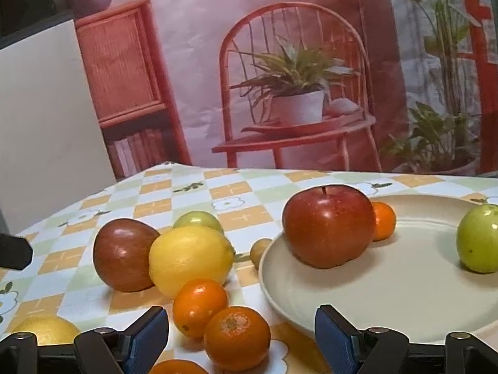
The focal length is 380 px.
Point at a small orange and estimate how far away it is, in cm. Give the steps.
Location: (383, 220)
Opposite edges: (383, 202), (385, 240)
Size in the image = √((385 - 383)² + (240 - 202)²) = 38 px
Actual size ≈ 3.1 cm
Depth = focal length × actual size / size in the image = 380 × 3.1 / 38 = 31.0 cm
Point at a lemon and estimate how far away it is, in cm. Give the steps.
Location: (190, 258)
Opposite edges: (149, 270), (232, 247)
Size in the image = √((232 - 149)² + (270 - 247)²) = 86 px
Actual size ≈ 6.4 cm
Depth = focal length × actual size / size in the image = 380 × 6.4 / 86 = 28.3 cm
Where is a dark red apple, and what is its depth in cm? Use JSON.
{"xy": [122, 253], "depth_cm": 28.8}
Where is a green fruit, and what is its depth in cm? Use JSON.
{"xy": [486, 238], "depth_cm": 20.5}
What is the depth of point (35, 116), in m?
1.167
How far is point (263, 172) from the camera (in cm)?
57.7
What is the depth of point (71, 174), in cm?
126.0
